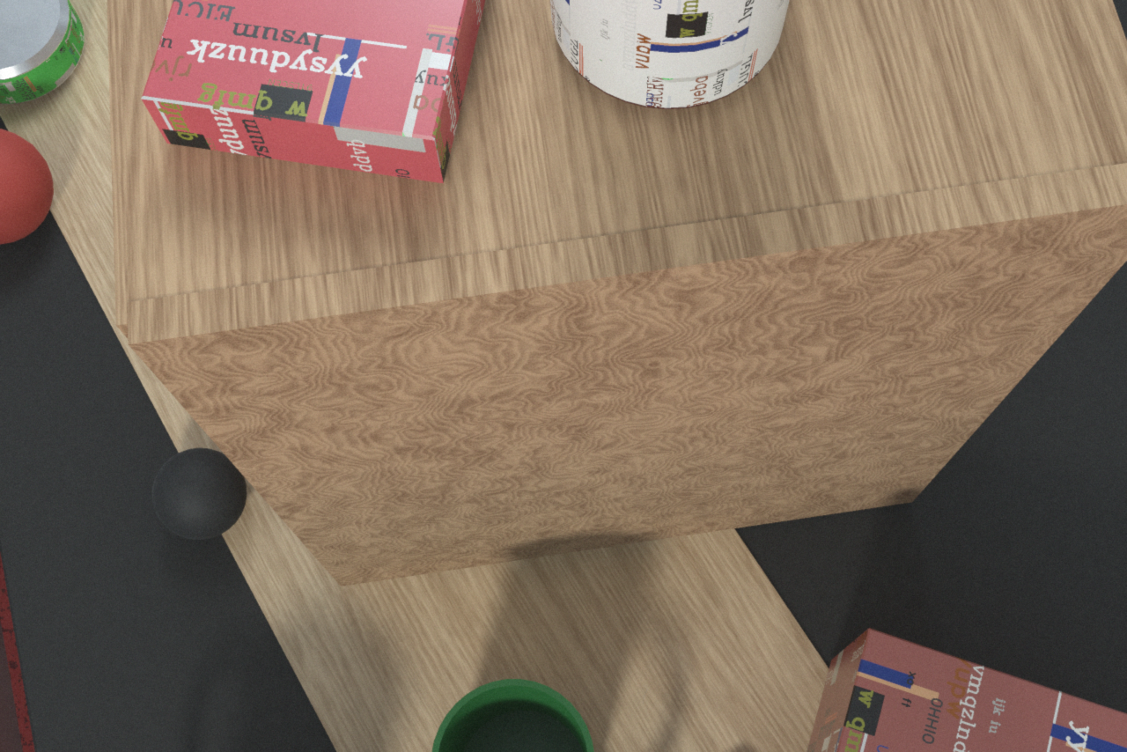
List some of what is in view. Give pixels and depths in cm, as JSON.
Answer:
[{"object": "ball", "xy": [199, 493], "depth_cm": 68.8}]

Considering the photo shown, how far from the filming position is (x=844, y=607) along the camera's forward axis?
2.332 feet

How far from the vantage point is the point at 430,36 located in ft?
1.278

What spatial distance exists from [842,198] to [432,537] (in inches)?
12.56

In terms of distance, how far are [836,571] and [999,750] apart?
0.152m

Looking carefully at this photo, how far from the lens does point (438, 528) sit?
24.94 inches

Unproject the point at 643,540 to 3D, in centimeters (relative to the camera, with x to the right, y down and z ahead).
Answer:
(4.4, 9.0, 72.0)

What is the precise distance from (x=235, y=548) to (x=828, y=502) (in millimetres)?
324

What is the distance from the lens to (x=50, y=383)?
2.506ft

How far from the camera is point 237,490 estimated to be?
702mm

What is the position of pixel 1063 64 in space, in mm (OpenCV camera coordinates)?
(157, -98, 414)

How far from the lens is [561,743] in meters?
0.683

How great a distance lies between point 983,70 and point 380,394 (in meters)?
0.224

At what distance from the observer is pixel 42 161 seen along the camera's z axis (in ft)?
2.529

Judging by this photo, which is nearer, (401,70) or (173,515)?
(401,70)

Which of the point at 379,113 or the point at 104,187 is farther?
the point at 104,187

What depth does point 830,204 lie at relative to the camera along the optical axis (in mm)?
398

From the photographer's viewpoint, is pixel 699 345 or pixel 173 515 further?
pixel 173 515
